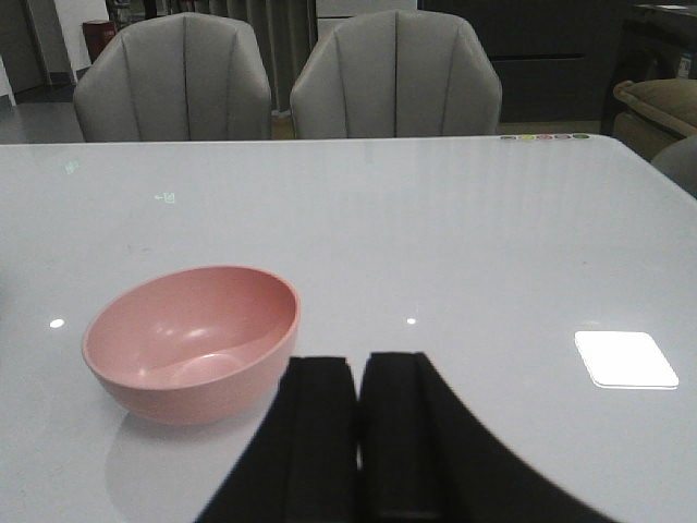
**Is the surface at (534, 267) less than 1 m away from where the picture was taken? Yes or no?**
yes

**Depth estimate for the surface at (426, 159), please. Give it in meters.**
Maybe 0.788 m.

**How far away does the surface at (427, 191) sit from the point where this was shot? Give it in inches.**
The camera is 26.9 in from the surface at (427, 191).

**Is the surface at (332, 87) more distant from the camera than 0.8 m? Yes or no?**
yes

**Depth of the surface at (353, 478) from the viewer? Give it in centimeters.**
7.7 cm from the camera.

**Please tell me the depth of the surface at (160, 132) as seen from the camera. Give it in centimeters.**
Looks like 138.6 cm.

